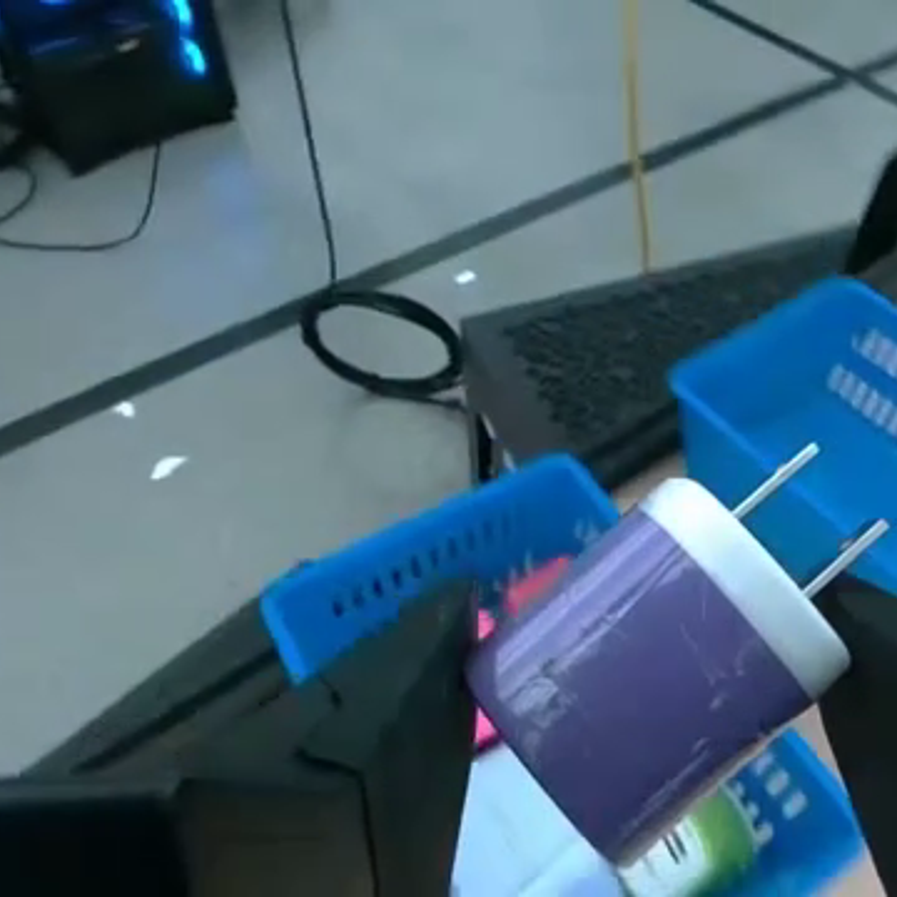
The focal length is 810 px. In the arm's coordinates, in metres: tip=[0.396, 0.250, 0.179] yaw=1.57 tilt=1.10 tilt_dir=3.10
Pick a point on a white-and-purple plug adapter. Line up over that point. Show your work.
White-and-purple plug adapter: pixel (656, 671)
Where the gripper would land: (639, 598)
Gap right in the image ≈ -0.002 m
Gap up in the image ≈ -0.020 m
Image right, in the arm's axes = (cos(yaw), sin(yaw)) = (cos(1.57), sin(1.57)) = (0.001, 1.000)
Image up, in the arm's axes = (-sin(yaw), cos(yaw)) = (-1.000, 0.001)
Move = gap right * image right + gap up * image up = -0.002 * (0.001, 1.000) + (-0.020) * (-1.000, 0.001) = (0.020, -0.002) m
Goal = tip + move = (0.396, 0.250) + (0.020, -0.002) = (0.416, 0.248) m
Length of the move = sqrt(0.020^2 + (-0.002)^2) = 0.02010 m
Lined up already (within 0.02 m)? 0.02010 >= 0.02, so no
